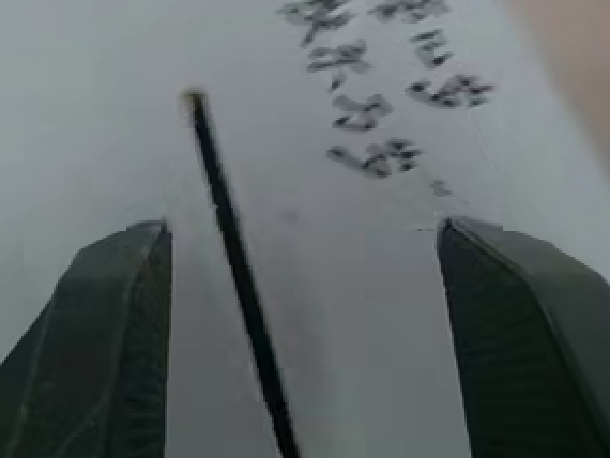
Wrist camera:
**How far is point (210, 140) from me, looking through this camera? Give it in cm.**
13.5 cm

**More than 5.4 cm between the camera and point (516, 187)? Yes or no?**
yes

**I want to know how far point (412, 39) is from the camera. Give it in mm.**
145 mm

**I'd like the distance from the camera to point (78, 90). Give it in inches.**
5.5 in

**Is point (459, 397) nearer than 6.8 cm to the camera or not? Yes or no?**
no

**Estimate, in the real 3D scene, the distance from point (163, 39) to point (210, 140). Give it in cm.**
2.5 cm

